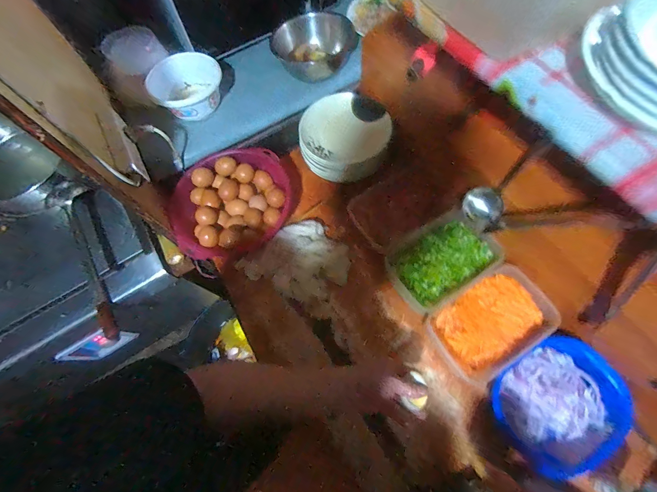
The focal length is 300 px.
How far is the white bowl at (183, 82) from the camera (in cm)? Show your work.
Opposite edges: (144, 84), (220, 84)
Real span ≈ 18.6 cm
Span in the image = 220 - 144 = 76 px
Distance from the camera = focal length × real span / span in the image = 300 × 18.6 / 76 = 73.4 cm
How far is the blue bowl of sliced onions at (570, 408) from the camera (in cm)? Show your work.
Opposite edges: (522, 356), (603, 463)
Real span ≈ 24.6 cm
Span in the image = √((603 - 522)² + (463 - 356)²) = 134 px
Distance from the camera = focal length × real span / span in the image = 300 × 24.6 / 134 = 55.1 cm
